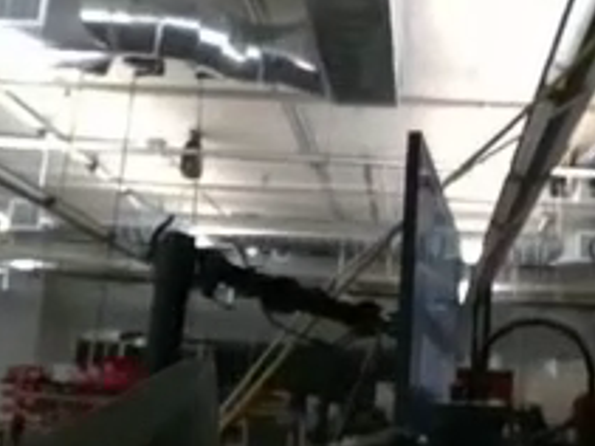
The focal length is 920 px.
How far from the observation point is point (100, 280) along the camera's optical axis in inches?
214.97

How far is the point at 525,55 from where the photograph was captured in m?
4.095

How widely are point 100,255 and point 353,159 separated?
1602 millimetres

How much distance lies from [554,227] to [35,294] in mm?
3002

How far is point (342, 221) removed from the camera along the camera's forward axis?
5.801m

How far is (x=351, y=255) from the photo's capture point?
5.736 meters

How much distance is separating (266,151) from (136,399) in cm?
529.3

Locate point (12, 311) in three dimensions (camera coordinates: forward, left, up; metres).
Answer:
(5.296, 1.585, -0.503)

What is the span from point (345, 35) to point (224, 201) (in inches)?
90.61

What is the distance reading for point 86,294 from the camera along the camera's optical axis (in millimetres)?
5421

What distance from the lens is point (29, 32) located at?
11.935 feet

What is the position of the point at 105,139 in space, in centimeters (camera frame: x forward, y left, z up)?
(535.3, 107.8, 47.3)

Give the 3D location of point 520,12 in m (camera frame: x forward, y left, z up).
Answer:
(3.783, -0.942, 0.882)

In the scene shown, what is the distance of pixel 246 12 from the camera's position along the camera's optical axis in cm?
404.0

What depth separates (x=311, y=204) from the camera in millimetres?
5650

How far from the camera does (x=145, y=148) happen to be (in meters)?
5.319
